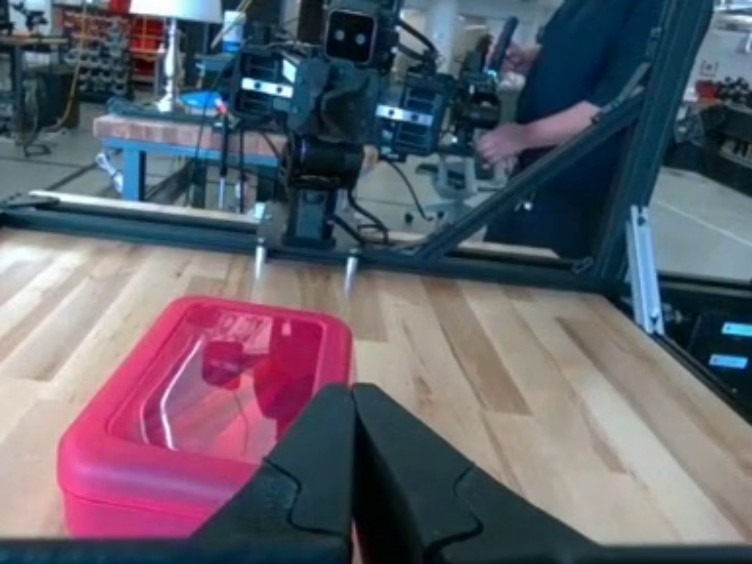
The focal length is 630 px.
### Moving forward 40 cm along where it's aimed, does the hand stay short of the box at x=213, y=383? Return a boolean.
false

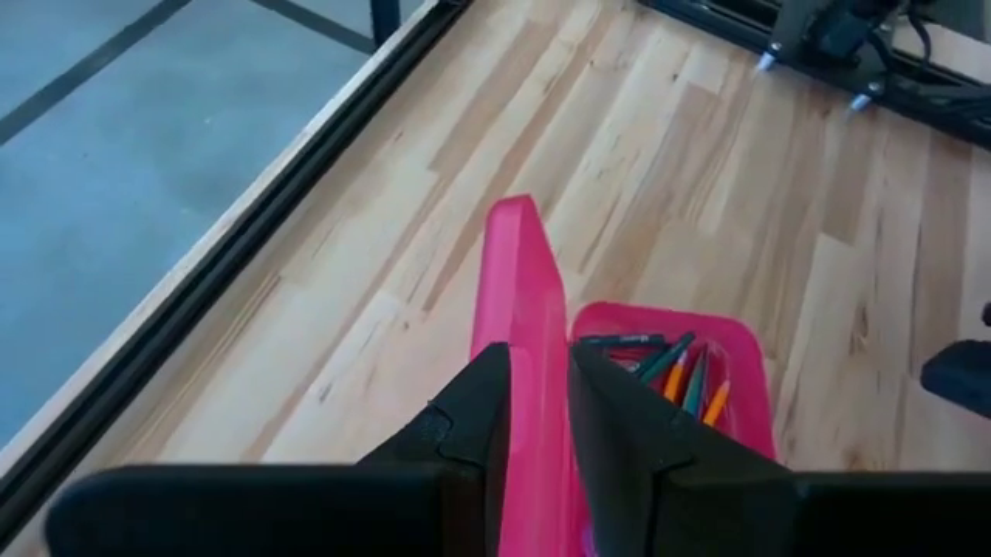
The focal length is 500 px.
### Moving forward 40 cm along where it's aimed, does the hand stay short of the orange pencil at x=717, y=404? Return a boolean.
false

